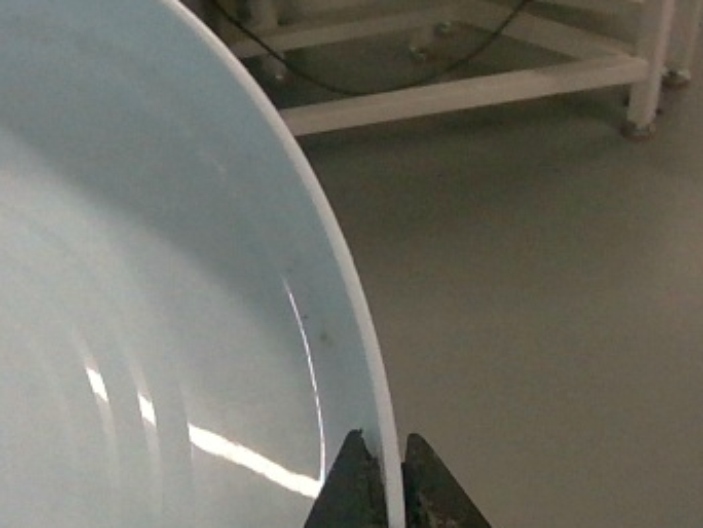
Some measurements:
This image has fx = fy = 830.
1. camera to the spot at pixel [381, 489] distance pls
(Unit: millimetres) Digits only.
85
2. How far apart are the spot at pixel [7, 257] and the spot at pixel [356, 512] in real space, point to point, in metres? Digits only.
0.081
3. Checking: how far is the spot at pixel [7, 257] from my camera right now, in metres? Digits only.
0.133
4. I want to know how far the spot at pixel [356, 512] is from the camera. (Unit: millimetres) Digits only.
80
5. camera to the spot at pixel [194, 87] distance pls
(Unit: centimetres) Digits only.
11.0
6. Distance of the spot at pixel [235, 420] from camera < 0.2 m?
Yes.
